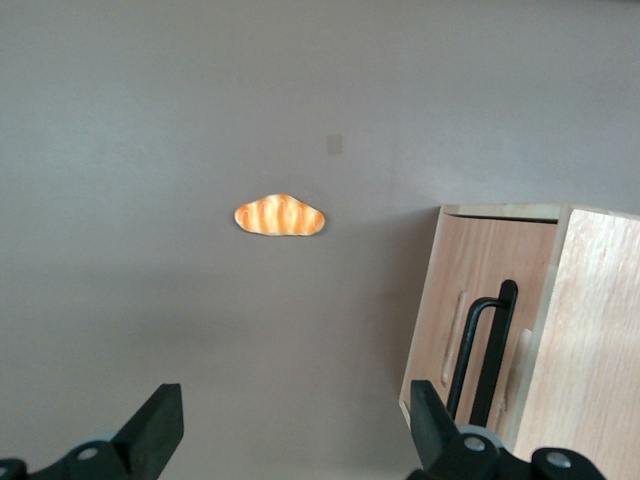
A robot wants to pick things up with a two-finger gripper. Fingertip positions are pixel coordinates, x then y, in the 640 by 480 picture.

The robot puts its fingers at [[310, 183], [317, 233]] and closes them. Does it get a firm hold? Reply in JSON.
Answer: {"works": false, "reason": "off_balance"}

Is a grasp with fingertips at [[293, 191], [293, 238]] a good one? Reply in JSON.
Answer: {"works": true}

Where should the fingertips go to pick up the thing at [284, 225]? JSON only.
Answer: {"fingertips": [[280, 189], [280, 240]]}

